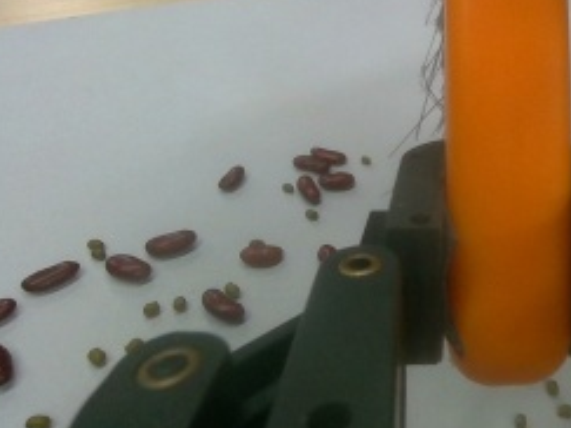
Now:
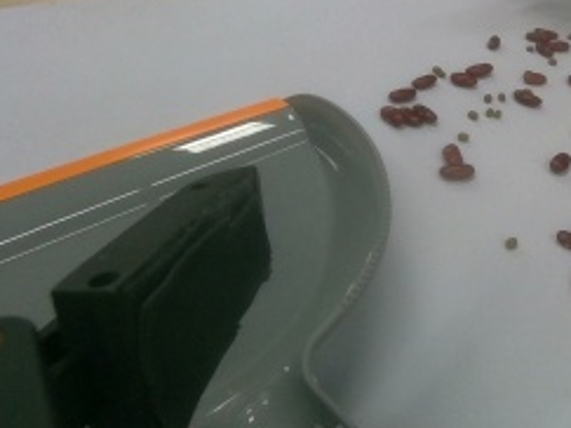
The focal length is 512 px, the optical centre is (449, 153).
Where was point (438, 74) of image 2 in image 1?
[96, 252]
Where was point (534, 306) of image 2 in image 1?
out of view
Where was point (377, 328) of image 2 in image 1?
out of view
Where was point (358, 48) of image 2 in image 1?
out of view
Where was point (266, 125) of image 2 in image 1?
out of view
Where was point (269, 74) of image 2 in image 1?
out of view
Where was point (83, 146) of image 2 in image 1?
out of view
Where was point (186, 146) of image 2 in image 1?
out of view
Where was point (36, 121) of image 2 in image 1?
out of view
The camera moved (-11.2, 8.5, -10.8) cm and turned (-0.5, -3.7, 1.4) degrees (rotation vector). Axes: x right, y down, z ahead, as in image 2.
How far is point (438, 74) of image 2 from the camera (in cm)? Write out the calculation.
Same point in image 1: (96, 252)
Lens distortion: small
Corrected for the turn = (96, 252) rotated by (0.5, 3.7, -1.4) degrees = (146, 251)
Parallax in x = 146 − 438 = -292 px
Pixels from centre = 146 − 449 = -303 px
Depth = (focal length × move right − pixels from centre × move ahead) / parallax = (512 × (-11.2) − (-303) × (-10.8)) / (-292) = (-5734.4 − 3272.4) / (-292) = -9006.8 / (-292) = 30.8 cm
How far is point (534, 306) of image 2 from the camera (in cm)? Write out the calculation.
Same point in image 1: out of view, so can't triangulate
Estimated depth ≈ 18.9 cm
